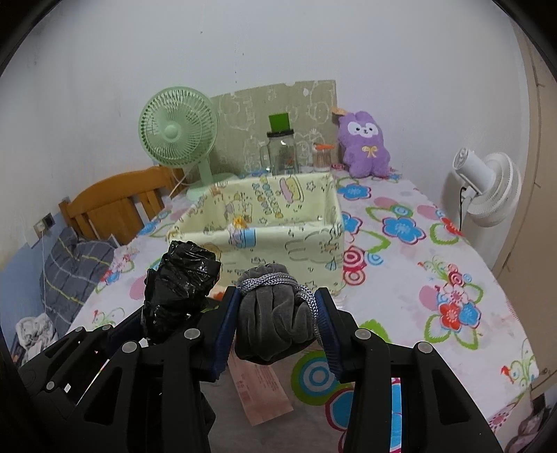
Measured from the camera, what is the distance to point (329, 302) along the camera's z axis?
100 millimetres

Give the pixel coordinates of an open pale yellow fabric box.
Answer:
[265,222]

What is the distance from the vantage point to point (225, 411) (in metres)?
0.15

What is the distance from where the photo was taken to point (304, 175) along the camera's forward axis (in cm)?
31.1

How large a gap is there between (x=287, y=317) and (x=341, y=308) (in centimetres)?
14.4

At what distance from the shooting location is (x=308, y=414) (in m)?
0.14

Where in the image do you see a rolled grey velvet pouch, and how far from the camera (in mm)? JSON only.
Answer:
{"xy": [273, 324], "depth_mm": 101}

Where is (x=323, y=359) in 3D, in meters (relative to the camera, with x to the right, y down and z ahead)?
(0.045, 0.116, 0.181)

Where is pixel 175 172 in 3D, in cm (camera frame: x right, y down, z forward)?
(-35.9, -23.4, 67.0)

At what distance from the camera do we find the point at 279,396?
0.488ft

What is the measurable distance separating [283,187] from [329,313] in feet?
0.85

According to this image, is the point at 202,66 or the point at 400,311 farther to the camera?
the point at 202,66

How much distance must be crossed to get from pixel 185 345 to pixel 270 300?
52 millimetres

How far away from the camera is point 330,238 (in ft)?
0.63

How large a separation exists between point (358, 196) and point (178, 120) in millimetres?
446

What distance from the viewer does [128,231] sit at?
0.85 m

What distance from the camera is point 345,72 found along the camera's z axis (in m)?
0.48

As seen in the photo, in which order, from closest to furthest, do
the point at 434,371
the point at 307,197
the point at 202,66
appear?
the point at 434,371 < the point at 307,197 < the point at 202,66

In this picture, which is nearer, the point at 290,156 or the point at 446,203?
the point at 290,156

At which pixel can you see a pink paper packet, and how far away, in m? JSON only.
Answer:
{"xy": [261, 390], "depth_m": 0.154}
